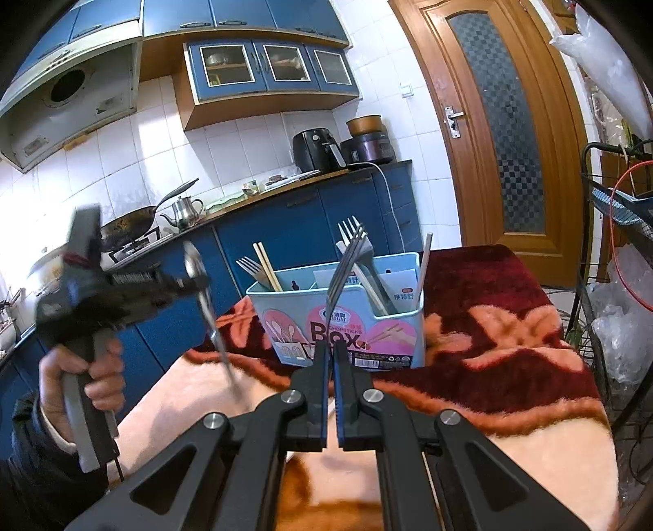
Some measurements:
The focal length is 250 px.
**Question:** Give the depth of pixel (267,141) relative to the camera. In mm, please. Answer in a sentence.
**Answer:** The distance from the camera to pixel (267,141) is 1299 millimeters.

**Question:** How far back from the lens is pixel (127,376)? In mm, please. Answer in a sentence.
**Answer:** The distance from the camera to pixel (127,376) is 587 millimeters.

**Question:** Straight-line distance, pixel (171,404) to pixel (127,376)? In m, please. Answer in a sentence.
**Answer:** The distance separating pixel (171,404) and pixel (127,376) is roughly 0.553 meters.

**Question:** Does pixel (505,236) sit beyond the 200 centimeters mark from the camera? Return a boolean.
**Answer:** False

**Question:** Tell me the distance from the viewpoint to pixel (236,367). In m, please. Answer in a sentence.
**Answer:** The distance from the camera to pixel (236,367) is 0.322 meters.

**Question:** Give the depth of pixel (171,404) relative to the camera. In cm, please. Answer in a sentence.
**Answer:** Pixel (171,404) appears at a camera distance of 27.3 centimeters.

